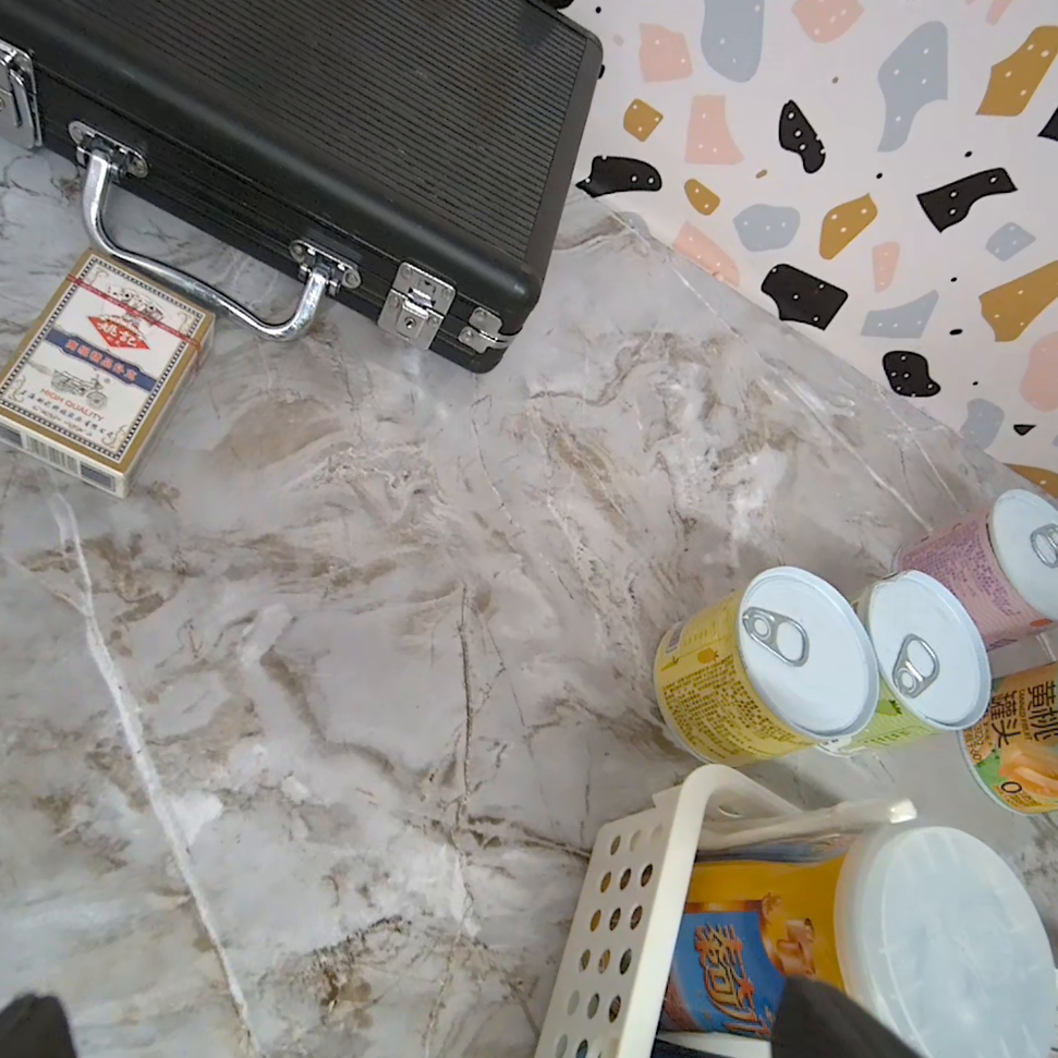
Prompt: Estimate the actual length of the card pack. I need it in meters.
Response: 0.089 m

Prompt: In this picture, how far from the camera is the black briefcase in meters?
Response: 0.323 m

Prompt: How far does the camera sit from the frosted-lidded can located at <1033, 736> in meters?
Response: 0.387 m

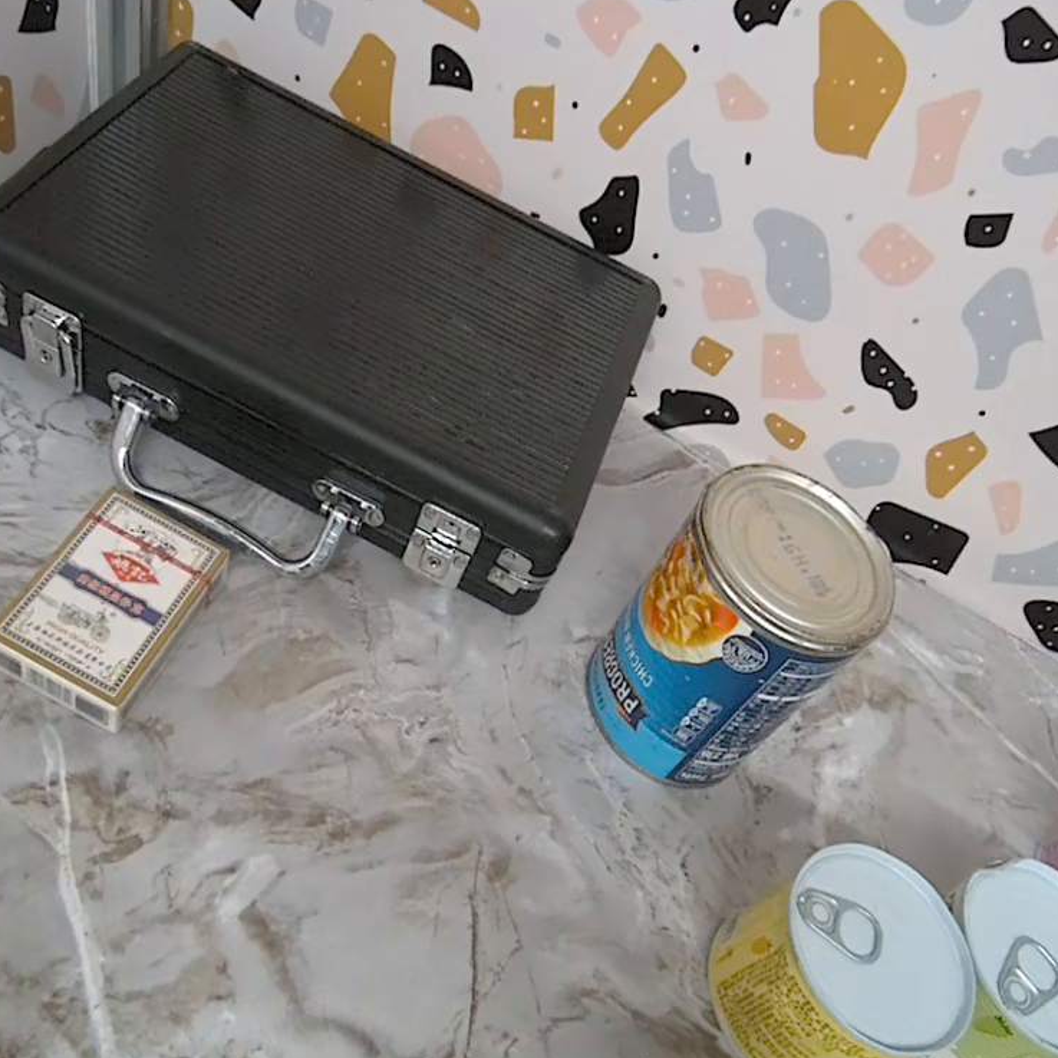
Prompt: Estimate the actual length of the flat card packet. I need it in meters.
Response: 0.088 m

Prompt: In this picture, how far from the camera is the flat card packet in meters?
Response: 0.389 m

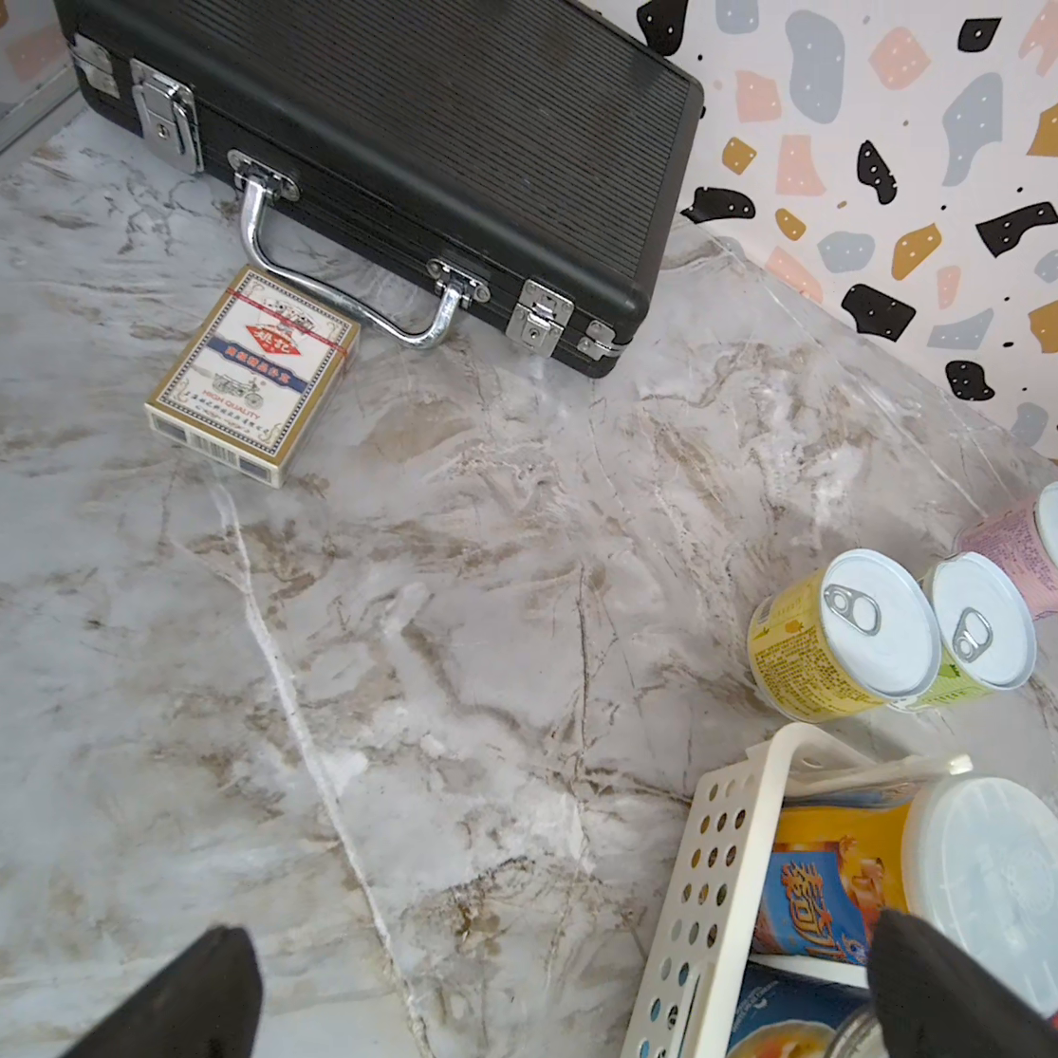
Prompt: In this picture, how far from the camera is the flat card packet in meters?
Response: 0.291 m

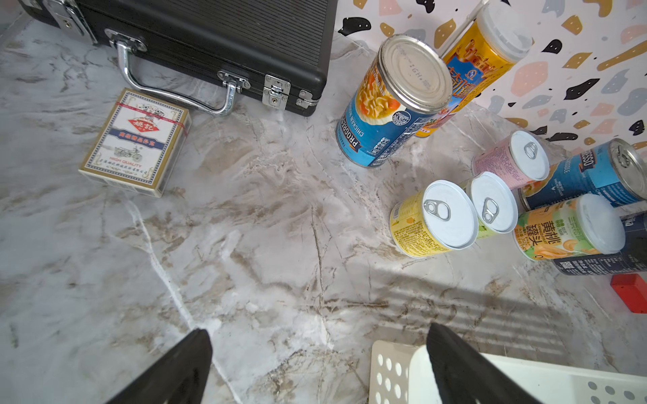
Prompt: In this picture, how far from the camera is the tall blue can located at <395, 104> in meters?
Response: 0.216 m

